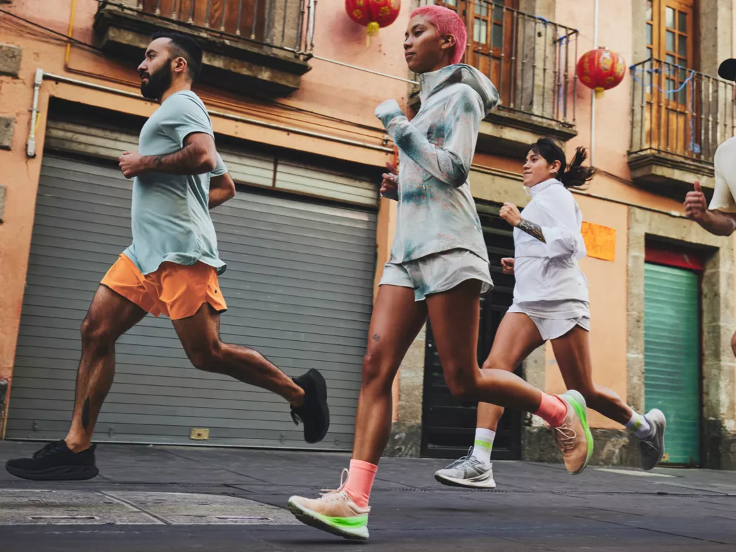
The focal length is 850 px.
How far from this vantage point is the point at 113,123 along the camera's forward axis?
316 inches

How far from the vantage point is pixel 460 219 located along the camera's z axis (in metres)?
3.23

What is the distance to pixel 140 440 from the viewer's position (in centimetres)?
781

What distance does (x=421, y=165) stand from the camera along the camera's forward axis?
10.3ft

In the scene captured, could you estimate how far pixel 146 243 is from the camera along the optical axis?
13.0 ft

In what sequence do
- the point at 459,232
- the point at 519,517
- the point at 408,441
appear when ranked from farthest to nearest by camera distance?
the point at 408,441 > the point at 519,517 > the point at 459,232

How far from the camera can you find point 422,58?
3.37m

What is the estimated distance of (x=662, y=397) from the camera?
1134cm

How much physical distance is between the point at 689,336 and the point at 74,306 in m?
8.13

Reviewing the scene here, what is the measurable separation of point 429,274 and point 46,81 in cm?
571

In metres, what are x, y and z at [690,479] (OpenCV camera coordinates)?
(3.14, 1.99, 8.27)

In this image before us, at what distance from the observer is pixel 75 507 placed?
133 inches

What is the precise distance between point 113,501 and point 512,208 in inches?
98.5

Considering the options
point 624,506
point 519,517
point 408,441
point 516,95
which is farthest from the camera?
point 516,95

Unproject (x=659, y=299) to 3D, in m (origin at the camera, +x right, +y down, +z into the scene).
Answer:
(3.93, 0.31, 11.46)

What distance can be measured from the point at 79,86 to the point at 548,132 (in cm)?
535

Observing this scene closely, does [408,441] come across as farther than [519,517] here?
Yes

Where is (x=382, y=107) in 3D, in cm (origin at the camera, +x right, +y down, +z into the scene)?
(5, -63, 318)

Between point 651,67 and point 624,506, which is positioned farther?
point 651,67

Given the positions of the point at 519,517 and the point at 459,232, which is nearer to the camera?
the point at 459,232

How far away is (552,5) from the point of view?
1073 centimetres

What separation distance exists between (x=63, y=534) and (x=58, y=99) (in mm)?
5685

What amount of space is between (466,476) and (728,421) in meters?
7.90
